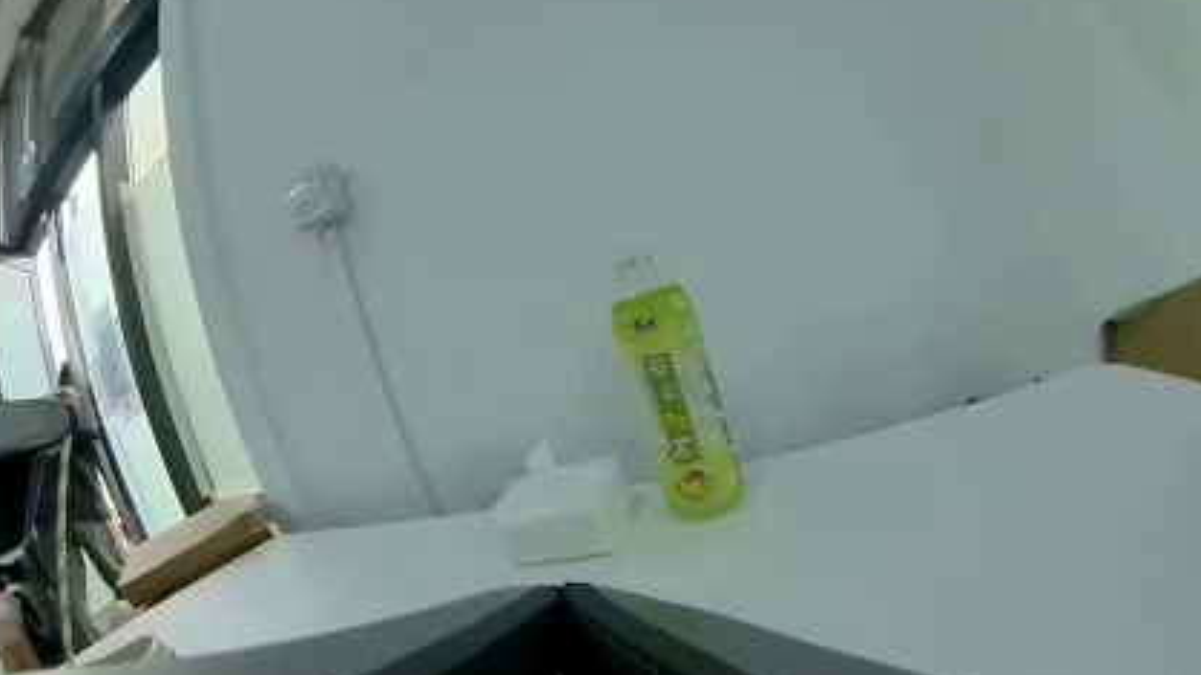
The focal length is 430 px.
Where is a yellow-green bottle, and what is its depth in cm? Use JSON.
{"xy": [668, 397], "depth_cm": 31.0}
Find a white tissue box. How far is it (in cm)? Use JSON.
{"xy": [561, 506], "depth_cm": 32.9}
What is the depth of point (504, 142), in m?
0.53
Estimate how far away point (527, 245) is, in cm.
55.4
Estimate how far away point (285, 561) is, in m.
0.54
